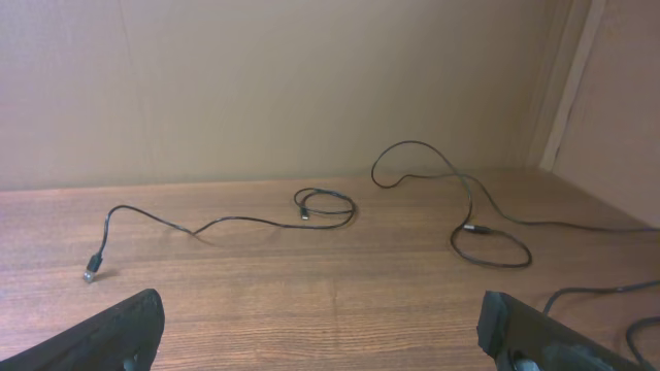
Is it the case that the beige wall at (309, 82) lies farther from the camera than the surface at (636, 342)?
yes
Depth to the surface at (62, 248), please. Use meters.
0.432 meters
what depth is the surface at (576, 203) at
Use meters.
0.557 meters
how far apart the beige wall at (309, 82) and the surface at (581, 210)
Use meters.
0.493 meters
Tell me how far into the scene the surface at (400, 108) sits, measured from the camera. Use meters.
0.616 meters
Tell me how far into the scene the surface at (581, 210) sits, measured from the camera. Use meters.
0.535 meters
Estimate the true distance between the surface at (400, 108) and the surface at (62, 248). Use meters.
0.562 meters
